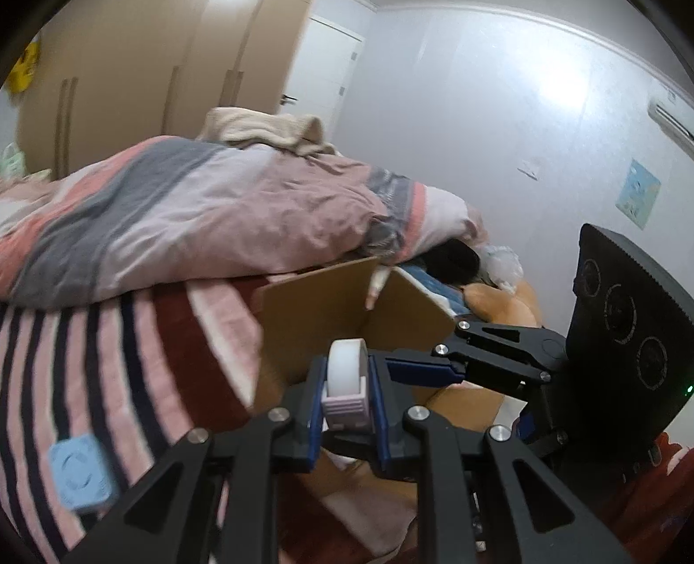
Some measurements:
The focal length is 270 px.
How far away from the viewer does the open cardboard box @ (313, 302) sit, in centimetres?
I'd estimate 24.8 centimetres.

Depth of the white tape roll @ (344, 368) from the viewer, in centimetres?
I'd estimate 10.0 centimetres.

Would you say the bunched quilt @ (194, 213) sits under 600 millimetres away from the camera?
Yes.

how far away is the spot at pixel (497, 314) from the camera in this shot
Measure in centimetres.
It's about 55.3 centimetres away.

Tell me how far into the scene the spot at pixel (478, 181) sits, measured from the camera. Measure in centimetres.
Somewhere near 182.5 centimetres.

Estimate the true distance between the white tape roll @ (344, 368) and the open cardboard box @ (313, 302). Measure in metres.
Looks like 0.152 metres.

